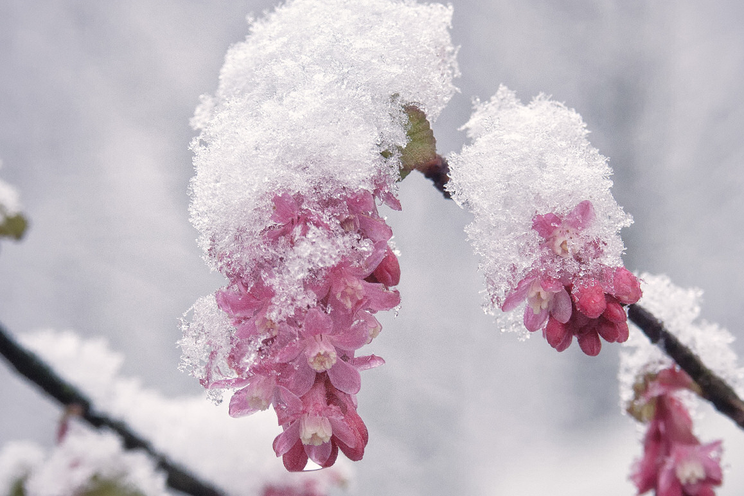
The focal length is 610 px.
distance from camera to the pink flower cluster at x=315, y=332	7.9 cm.
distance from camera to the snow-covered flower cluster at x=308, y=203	8.1 cm.
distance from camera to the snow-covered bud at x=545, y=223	8.7 cm.
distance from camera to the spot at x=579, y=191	8.8 cm.
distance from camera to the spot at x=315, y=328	7.8 cm.
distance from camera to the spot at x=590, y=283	8.5 cm.
